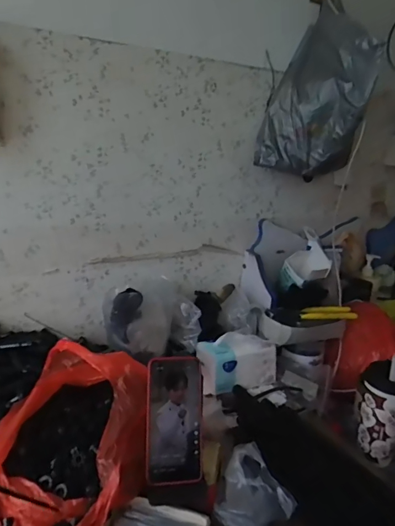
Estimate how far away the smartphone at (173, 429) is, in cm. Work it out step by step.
Edge pixels: (175, 356), (173, 484)
Actual size across the view: about 18.1 cm
Size in pixels = sqrt((175 - 173)^2 + (484 - 356)^2) = 128 px
Focal length: about 430 px
Distance = focal length * actual size / size in pixels = 430 * 18.1 / 128 = 60.8 cm
